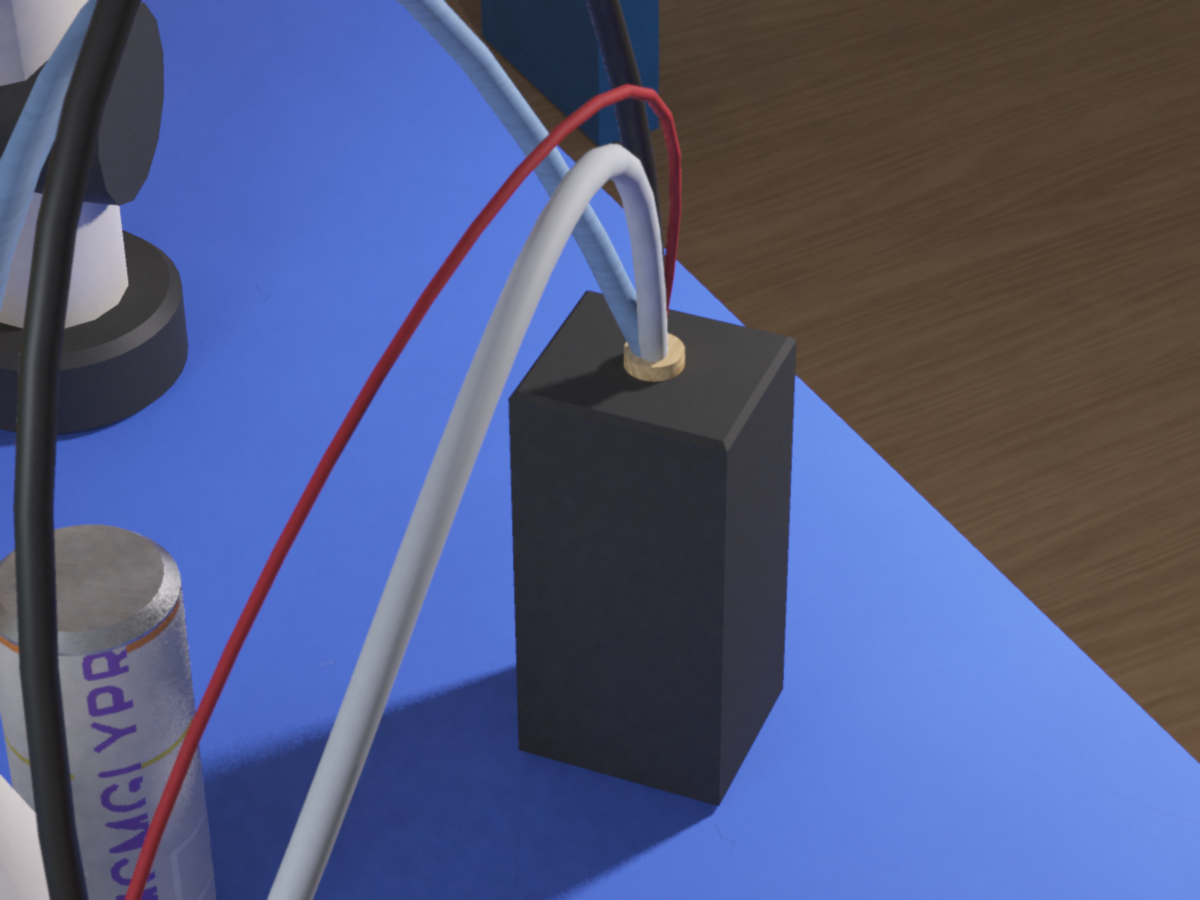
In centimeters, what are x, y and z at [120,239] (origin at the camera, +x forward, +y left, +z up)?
(113.8, 16.8, 7.4)

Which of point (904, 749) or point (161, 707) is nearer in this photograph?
point (161, 707)

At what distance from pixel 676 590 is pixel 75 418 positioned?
285 millimetres

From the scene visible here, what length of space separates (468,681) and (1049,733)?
18.5 centimetres

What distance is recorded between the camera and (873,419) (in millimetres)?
2175

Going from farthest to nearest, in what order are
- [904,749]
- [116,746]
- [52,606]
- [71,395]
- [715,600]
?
[71,395], [904,749], [715,600], [116,746], [52,606]

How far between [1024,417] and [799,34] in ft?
1.702

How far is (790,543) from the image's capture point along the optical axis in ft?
3.582

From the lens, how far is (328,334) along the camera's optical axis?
118.8cm

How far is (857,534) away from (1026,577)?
0.968 metres

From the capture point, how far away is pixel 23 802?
810 mm

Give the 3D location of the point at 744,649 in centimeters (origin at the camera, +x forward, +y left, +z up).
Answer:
(97.4, -4.3, -6.0)

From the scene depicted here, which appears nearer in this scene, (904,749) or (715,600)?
(715,600)

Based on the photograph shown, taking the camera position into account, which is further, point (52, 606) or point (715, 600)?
point (715, 600)

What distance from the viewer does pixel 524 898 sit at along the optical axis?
0.962m

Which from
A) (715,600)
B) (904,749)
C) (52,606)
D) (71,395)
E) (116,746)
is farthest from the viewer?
(71,395)

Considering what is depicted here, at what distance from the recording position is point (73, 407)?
1.131 m

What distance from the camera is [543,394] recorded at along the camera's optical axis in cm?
92.4

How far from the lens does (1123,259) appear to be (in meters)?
2.322

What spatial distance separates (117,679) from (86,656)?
1.2 centimetres

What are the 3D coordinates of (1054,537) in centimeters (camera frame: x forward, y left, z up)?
(207.5, -29.1, -5.6)

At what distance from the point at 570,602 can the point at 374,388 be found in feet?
0.965

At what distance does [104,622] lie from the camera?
2.813 ft
